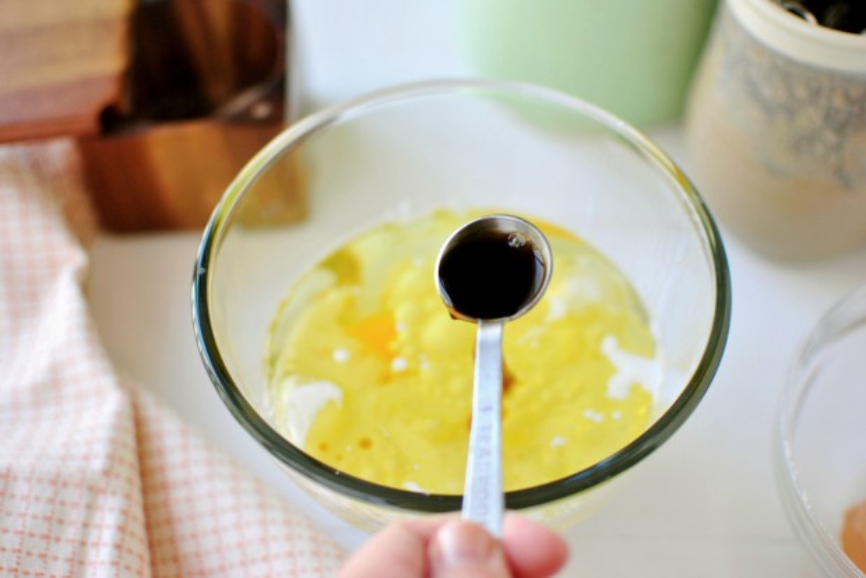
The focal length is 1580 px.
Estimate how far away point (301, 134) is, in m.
0.564
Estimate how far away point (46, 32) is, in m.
0.618
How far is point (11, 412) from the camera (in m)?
0.546
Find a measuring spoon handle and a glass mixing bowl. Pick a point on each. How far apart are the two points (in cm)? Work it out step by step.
Measuring spoon handle: pixel (485, 434), depth ≈ 42.6 cm
Glass mixing bowl: pixel (461, 172), depth ≈ 62.5 cm
Offset across the image ≈ 8.6 cm
Depth offset = 62.5 − 42.6 = 19.9 cm
Total distance = √(offset across the image² + depth offset²) = √(8.6² + 19.9²) = 21.7 cm
